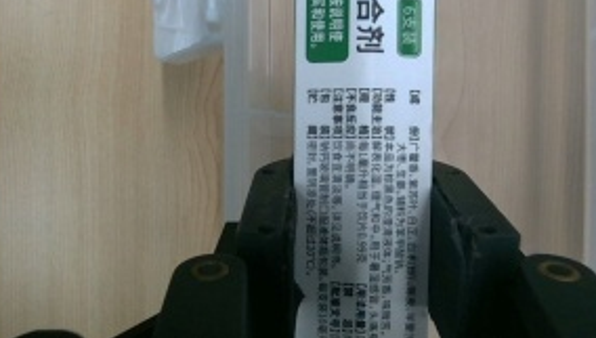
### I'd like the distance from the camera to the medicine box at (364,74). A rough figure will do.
9 centimetres

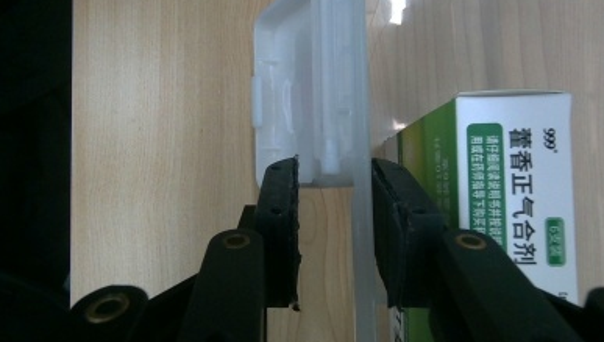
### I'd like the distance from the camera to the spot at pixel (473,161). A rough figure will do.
9 centimetres

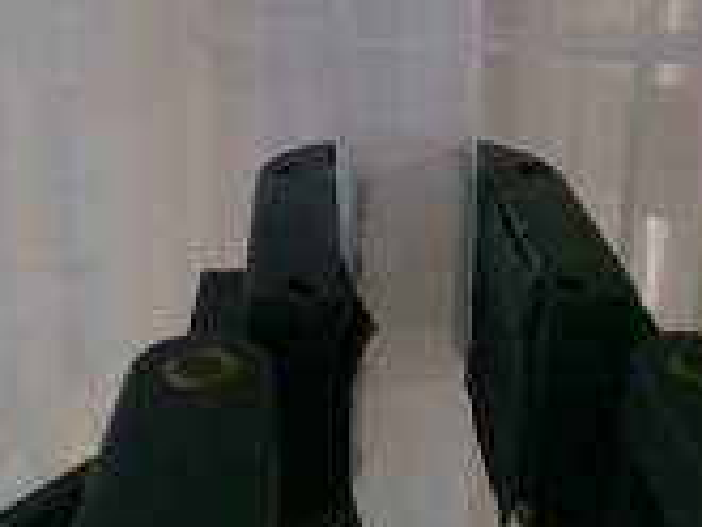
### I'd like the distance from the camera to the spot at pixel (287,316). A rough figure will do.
8 centimetres

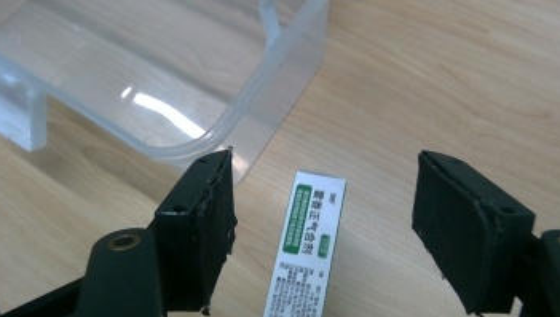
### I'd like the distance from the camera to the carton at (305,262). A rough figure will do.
17 centimetres

